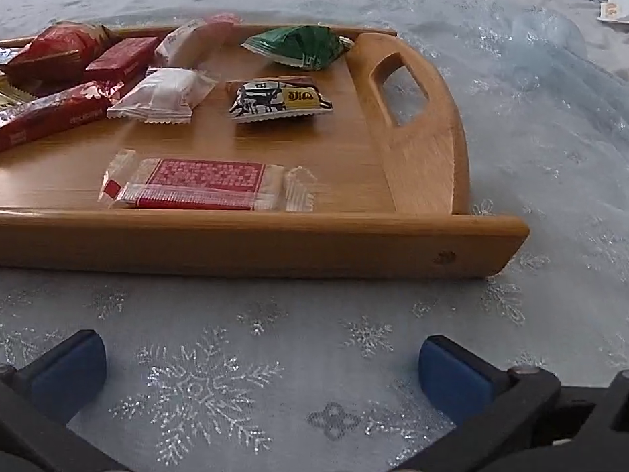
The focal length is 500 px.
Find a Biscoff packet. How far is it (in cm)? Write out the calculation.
Location: (155, 184)
Endpoints: (104, 175), (313, 196)
Size in pixels = sqrt((313 - 104)^2 + (196 - 175)^2) = 210 px
Actual size: about 8.9 cm
Depth = focal length * actual size / size in pixels = 500 * 8.9 / 210 = 21.2 cm
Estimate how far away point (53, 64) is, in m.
0.295
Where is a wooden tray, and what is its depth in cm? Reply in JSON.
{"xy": [393, 187], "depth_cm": 21.2}
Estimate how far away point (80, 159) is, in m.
0.237
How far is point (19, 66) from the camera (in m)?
0.294
